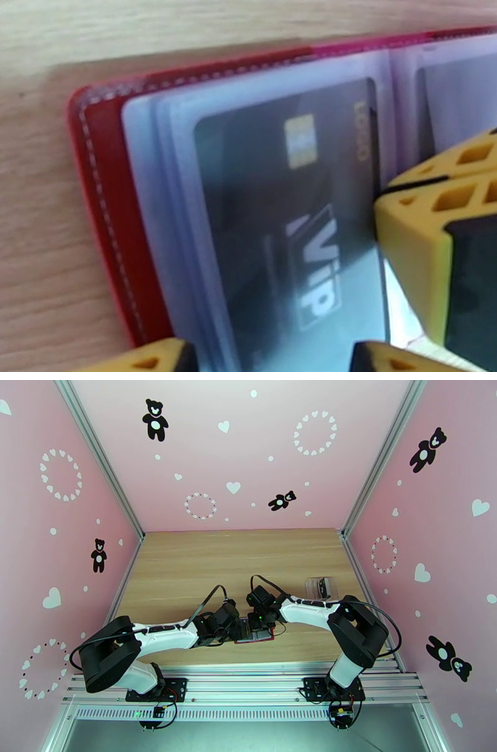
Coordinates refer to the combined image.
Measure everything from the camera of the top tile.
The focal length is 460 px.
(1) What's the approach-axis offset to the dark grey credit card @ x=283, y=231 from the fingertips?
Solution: 23 millimetres
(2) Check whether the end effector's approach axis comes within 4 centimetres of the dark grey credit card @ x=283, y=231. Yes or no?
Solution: yes
